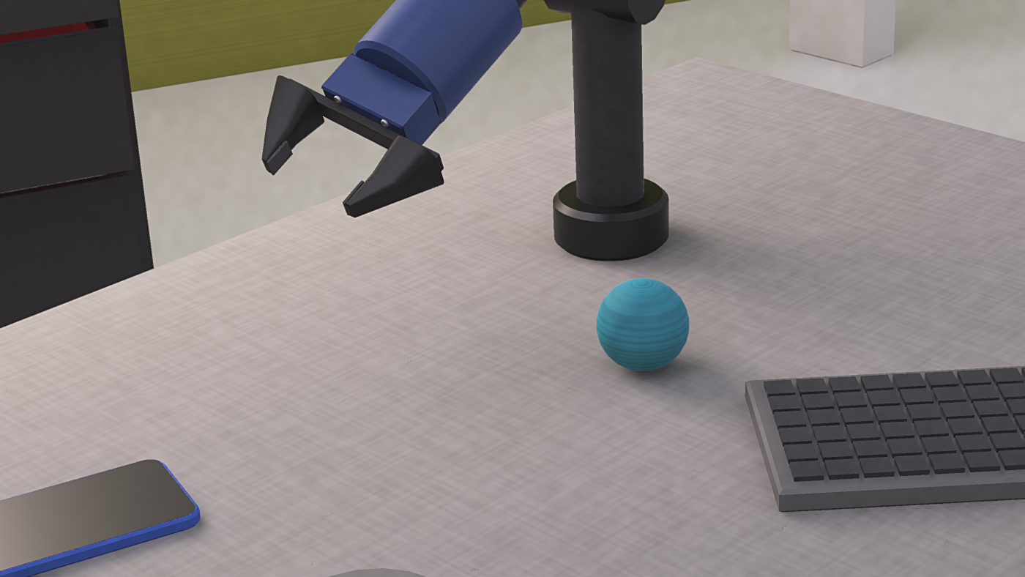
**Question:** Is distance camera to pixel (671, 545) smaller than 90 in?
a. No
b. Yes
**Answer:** b

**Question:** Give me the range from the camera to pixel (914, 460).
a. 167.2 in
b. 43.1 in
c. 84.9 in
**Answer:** b

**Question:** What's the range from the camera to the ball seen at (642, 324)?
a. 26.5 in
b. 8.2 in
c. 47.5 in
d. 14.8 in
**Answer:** c

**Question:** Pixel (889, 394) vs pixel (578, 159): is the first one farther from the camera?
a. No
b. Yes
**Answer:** a

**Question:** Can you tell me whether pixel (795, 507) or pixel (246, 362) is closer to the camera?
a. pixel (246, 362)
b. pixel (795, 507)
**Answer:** b

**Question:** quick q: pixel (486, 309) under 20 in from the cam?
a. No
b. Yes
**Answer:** a

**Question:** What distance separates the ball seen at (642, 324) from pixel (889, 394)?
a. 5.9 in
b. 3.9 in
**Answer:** a

